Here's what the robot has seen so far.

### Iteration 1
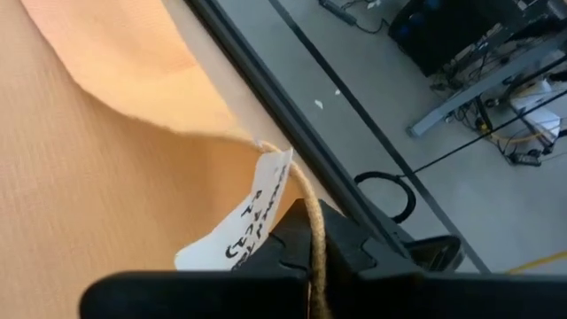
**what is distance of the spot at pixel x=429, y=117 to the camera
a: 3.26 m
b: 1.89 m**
b

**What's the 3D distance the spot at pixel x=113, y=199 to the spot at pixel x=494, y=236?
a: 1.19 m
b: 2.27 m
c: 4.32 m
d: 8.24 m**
b


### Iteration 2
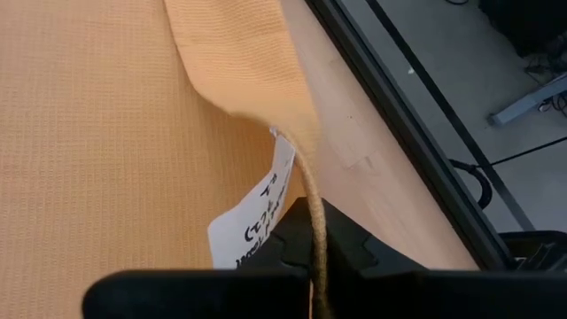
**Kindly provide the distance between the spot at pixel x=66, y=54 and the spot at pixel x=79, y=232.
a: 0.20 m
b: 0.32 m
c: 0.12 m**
c


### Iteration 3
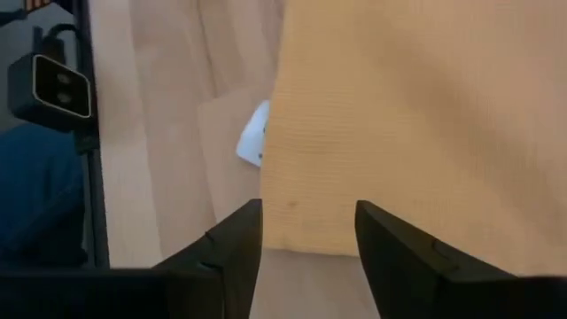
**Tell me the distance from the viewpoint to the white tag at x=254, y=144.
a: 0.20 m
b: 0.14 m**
a

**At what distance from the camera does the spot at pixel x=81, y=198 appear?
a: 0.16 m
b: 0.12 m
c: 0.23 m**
c

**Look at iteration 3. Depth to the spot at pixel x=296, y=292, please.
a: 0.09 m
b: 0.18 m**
b

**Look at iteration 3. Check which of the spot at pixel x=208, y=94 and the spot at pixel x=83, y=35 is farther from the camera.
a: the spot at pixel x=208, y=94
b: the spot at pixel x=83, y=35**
b


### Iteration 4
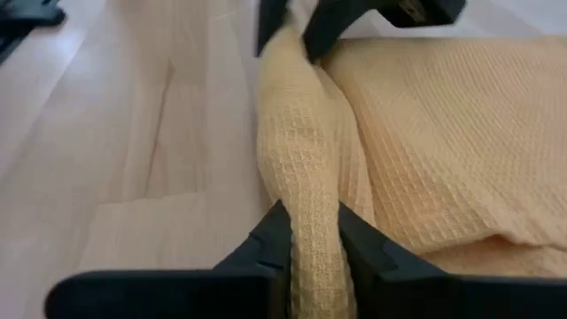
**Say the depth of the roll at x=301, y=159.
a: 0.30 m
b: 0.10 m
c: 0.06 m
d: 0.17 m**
b

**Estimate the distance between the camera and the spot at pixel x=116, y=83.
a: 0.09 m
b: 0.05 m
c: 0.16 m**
c

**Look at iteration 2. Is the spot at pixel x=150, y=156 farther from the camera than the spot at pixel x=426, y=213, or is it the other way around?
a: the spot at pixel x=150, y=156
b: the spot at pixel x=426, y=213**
b

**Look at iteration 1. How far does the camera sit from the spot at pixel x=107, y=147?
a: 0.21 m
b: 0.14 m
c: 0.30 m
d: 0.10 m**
a


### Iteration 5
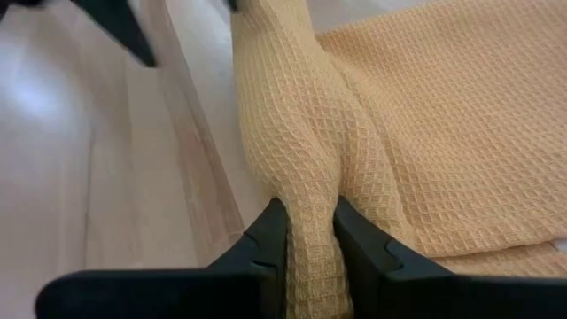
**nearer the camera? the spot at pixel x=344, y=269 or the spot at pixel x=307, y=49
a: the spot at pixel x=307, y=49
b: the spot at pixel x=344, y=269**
b

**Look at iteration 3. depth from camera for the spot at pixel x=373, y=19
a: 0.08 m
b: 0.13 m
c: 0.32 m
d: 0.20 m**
d

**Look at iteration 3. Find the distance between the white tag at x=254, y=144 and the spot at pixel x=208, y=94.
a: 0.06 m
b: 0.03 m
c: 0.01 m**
a

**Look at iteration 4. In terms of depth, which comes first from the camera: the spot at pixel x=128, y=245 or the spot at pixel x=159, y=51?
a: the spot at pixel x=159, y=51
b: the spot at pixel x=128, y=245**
b

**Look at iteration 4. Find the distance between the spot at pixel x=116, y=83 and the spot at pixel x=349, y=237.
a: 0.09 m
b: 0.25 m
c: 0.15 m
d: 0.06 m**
c

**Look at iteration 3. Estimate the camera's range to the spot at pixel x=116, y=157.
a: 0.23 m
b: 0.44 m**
a

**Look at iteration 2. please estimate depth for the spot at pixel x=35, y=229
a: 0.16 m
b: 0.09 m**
a

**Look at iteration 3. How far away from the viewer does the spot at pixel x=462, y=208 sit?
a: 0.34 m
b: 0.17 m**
b

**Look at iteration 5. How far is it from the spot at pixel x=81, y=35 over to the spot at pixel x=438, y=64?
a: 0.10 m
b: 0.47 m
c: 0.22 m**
c

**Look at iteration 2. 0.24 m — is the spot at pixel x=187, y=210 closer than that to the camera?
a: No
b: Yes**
b

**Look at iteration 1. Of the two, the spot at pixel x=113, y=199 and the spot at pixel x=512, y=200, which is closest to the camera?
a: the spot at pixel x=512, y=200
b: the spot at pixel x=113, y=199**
b

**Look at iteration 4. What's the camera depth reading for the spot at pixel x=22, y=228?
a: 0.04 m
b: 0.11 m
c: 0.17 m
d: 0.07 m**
b

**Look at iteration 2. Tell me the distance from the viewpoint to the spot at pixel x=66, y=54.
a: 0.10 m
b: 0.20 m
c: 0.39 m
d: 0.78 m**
b

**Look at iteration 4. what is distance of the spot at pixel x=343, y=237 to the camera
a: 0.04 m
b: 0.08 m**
b

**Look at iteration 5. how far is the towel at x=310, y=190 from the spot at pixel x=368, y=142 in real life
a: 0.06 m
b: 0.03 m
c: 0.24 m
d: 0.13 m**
b

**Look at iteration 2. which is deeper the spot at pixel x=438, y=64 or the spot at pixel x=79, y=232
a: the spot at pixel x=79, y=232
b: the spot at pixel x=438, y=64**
b

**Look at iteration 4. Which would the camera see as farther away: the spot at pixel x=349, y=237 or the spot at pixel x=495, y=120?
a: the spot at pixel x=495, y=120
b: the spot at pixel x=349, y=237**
a

